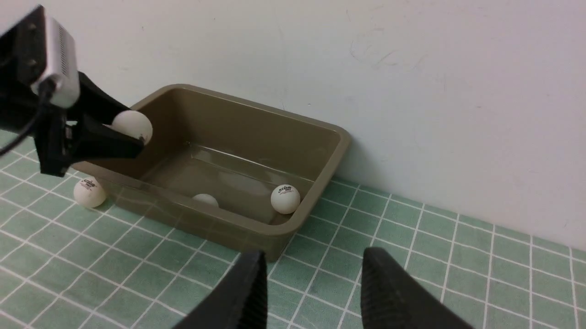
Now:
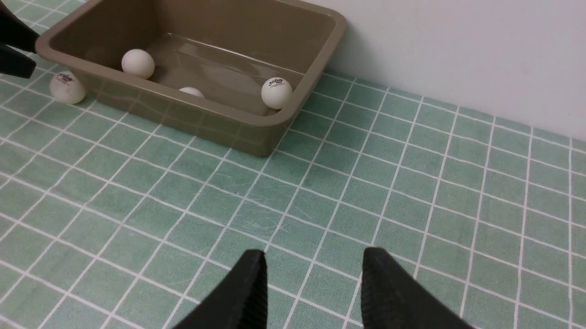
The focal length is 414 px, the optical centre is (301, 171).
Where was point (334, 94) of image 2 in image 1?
[340, 199]
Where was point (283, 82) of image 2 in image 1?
[292, 189]
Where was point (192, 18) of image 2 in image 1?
[209, 129]
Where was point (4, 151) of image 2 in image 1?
[23, 253]
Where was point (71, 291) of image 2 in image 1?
out of view
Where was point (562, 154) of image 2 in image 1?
[563, 264]
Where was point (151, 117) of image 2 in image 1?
[166, 221]
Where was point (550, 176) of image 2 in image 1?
[554, 286]
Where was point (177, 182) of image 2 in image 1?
[186, 287]
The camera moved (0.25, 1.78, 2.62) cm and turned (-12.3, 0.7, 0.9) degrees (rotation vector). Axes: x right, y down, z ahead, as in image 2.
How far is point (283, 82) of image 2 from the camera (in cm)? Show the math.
Match in image 1: (292, 189)
Lens distortion: small
Corrected for the turn = (292, 189) rotated by (12.3, -0.7, -0.9) degrees = (286, 100)
Parallax in y = 100 - 82 = 18 px
Pixels from centre = 100 - 171 = -71 px
Depth = (focal length × move down - pixels from centre × move ahead) / parallax = (414 × 1.78 - (-71) × 2.62) / 18 = (736.92 - (-186.02)) / 18 = 922.94 / 18 = 51.3 cm
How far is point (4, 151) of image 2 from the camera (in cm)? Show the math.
Match in image 1: (23, 253)
Lens distortion: small
Corrected for the turn = (23, 253) rotated by (12.3, -0.7, -0.9) degrees = (22, 168)
Parallax in x = 22 - 4 = 18 px
Pixels from centre = 22 - 301 = -279 px
Depth = (focal length × move right - pixels from centre × move ahead) / parallax = (414 × 0.25 - (-279) × 2.62) / 18 = (103.5 - (-730.98)) / 18 = 834.48 / 18 = 46.4 cm
